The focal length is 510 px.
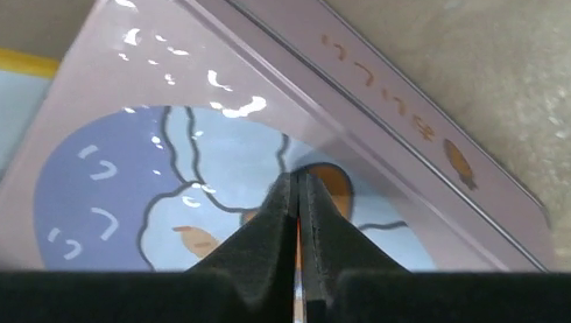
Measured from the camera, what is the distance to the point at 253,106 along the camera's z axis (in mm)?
140

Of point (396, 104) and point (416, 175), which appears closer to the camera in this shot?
point (416, 175)

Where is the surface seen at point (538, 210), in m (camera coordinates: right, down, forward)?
(0.099, 0.019, 0.195)

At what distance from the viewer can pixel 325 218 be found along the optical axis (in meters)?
0.105

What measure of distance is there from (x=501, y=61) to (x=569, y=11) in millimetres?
27

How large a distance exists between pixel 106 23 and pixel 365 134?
3.08 inches

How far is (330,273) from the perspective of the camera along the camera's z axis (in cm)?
7.7

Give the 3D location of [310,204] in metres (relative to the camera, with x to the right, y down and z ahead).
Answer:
(0.006, 0.010, 0.115)

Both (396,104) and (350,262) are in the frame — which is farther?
(396,104)

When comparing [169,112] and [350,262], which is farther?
[169,112]

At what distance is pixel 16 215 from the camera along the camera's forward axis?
7.84 inches

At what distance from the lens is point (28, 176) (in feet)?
0.609

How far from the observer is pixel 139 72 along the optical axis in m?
0.145

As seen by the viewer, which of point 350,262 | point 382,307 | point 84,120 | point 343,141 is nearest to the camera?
point 382,307

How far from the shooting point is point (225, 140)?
0.489 ft

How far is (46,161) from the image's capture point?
7.01 inches

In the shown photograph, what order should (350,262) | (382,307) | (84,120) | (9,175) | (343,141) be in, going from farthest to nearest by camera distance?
(9,175)
(84,120)
(343,141)
(350,262)
(382,307)

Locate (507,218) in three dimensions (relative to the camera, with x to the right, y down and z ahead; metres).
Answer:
(0.074, 0.019, 0.167)

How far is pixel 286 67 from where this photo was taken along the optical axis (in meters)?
0.138

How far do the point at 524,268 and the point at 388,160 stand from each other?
5.6 cm

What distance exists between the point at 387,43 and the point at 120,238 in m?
0.122

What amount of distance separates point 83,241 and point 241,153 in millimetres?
83

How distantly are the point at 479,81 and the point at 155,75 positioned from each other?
0.386 ft
